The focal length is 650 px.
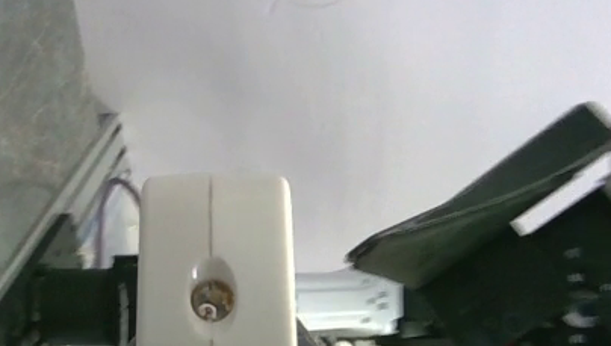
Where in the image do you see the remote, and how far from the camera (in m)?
(214, 305), 0.082 m

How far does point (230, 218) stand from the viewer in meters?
0.086

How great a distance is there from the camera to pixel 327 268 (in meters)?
0.855

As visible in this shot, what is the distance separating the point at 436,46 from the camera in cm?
72.2

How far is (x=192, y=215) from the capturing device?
0.279ft

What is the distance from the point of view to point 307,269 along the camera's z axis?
2.802ft

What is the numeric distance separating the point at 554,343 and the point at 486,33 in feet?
1.661

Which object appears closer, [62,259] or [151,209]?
[151,209]

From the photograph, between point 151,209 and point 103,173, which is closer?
point 151,209

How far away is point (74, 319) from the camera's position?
0.472 metres

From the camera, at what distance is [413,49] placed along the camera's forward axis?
0.722 metres

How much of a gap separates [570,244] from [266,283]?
0.224m

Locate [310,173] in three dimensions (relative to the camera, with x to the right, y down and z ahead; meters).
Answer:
(0.004, 0.001, 0.790)

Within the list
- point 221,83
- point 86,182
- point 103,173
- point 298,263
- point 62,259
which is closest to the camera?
point 62,259

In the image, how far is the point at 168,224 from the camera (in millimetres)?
84

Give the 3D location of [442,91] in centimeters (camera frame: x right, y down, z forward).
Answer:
(14.7, -8.7, 74.4)

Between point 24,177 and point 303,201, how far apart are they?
0.380 m

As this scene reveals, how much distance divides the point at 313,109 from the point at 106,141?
0.234m
